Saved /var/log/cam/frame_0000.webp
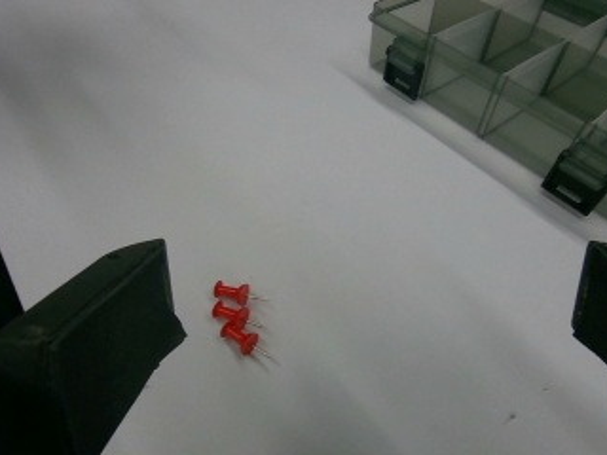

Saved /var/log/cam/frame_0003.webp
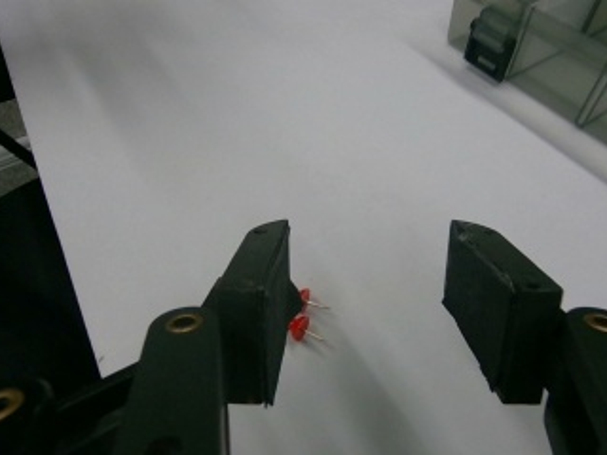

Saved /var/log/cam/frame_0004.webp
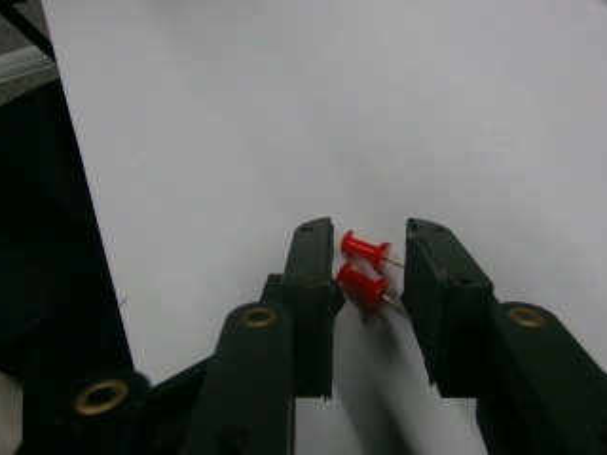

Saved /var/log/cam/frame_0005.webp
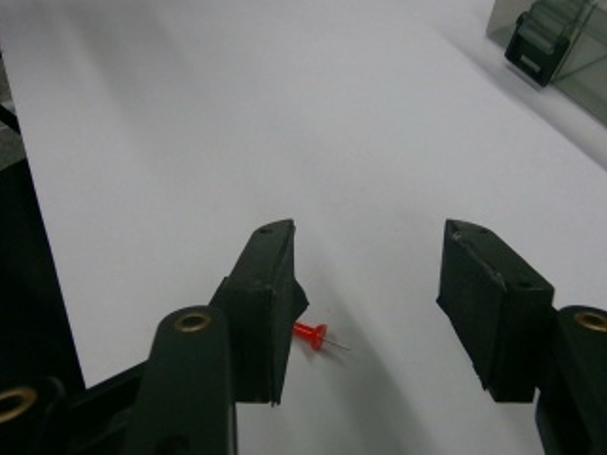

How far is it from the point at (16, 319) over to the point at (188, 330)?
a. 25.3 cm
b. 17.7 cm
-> b. 17.7 cm
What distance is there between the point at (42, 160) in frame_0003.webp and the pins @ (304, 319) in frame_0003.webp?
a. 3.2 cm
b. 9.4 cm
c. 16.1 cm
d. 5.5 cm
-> c. 16.1 cm
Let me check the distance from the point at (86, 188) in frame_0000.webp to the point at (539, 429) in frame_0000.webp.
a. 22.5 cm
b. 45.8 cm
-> a. 22.5 cm
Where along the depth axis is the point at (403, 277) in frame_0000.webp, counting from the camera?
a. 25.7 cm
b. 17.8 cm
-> b. 17.8 cm
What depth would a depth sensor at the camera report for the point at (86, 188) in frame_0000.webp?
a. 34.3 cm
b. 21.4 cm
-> b. 21.4 cm
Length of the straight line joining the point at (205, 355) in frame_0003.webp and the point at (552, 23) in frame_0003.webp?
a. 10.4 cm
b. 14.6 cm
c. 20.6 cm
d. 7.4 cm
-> c. 20.6 cm
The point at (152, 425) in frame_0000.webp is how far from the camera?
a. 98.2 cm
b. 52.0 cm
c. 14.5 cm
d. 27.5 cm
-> c. 14.5 cm
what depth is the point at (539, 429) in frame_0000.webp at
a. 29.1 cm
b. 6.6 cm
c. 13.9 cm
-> c. 13.9 cm
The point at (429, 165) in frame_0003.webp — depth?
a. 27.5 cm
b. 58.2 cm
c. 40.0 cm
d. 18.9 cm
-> d. 18.9 cm
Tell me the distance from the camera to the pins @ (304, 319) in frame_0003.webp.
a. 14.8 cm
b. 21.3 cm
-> a. 14.8 cm
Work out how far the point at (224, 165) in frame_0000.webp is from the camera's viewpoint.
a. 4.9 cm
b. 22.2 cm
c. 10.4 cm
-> b. 22.2 cm
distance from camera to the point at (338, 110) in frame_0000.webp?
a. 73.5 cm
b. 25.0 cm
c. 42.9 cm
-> b. 25.0 cm
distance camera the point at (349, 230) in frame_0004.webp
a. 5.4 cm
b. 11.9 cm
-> b. 11.9 cm
